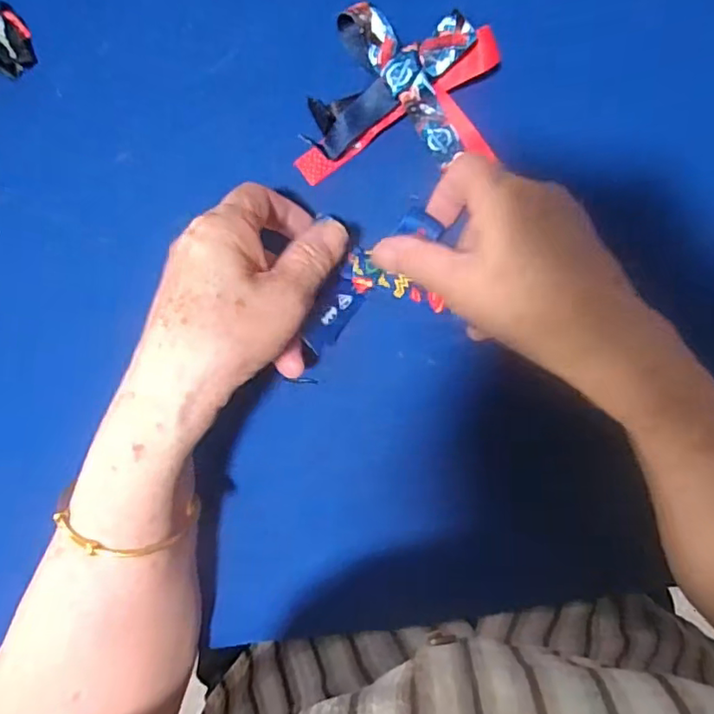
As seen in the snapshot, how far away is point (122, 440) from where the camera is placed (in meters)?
0.258

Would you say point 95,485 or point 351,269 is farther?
point 351,269

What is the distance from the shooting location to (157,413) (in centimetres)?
25.4

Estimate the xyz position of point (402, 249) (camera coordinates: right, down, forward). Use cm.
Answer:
(2.6, -6.0, 31.1)

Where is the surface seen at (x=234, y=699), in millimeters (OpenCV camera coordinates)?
(-76, 213, 350)

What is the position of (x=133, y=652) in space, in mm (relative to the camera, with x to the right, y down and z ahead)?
(-110, 146, 281)

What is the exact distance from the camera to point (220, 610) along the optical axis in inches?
13.15

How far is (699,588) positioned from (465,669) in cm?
16.1

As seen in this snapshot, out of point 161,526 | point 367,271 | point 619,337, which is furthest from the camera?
point 367,271

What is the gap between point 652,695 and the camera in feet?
0.618

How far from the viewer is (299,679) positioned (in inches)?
13.01

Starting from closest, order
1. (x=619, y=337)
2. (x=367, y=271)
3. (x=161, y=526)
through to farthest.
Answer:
(x=619, y=337)
(x=161, y=526)
(x=367, y=271)

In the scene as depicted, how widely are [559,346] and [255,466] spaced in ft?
0.630

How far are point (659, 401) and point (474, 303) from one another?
0.312 ft

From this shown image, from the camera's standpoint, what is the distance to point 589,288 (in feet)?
0.819

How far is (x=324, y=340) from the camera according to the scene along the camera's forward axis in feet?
1.118

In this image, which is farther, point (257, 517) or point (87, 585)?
point (257, 517)

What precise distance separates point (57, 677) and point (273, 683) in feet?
0.399

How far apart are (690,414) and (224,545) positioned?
0.262 metres

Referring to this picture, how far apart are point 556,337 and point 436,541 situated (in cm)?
15.2

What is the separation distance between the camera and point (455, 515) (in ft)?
1.106

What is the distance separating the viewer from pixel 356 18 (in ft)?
1.056

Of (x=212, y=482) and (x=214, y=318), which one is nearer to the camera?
(x=214, y=318)
